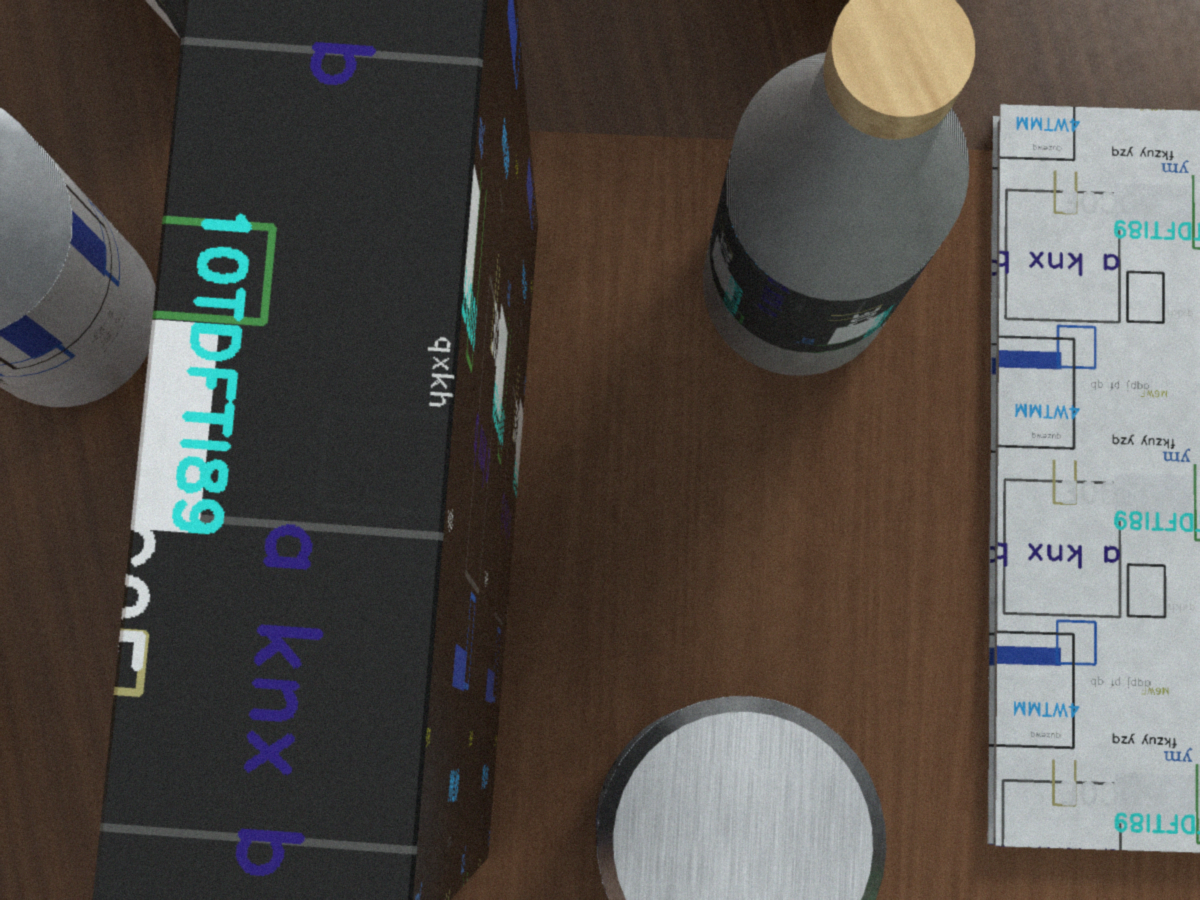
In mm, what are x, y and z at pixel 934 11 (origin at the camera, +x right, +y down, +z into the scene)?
(70, -92, 453)

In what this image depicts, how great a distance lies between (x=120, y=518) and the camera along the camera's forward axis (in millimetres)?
671

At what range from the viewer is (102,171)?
68.6 cm

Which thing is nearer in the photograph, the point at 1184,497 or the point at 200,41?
the point at 200,41

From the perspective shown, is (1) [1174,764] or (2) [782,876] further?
(1) [1174,764]

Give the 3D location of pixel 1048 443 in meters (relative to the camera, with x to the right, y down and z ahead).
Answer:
(0.137, -0.002, 0.661)

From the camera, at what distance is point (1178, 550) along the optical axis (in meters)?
0.656

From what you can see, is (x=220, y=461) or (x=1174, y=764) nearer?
(x=220, y=461)

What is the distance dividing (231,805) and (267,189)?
108 mm

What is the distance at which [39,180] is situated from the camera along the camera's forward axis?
54.0 cm

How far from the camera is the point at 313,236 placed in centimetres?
38.2

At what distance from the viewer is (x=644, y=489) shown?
0.672 metres

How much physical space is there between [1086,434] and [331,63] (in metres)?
0.344

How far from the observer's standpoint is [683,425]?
0.675 meters

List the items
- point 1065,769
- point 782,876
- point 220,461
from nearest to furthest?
point 220,461 < point 782,876 < point 1065,769

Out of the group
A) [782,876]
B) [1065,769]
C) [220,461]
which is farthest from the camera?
[1065,769]

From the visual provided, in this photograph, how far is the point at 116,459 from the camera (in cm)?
67.4

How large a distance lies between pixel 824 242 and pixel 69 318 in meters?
0.210

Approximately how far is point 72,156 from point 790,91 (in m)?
0.271

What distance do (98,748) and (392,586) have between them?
0.318 m

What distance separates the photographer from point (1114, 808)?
646 millimetres

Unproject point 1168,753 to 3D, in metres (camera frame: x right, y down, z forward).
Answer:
(0.170, 0.091, 0.648)

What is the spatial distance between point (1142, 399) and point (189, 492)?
0.373 meters
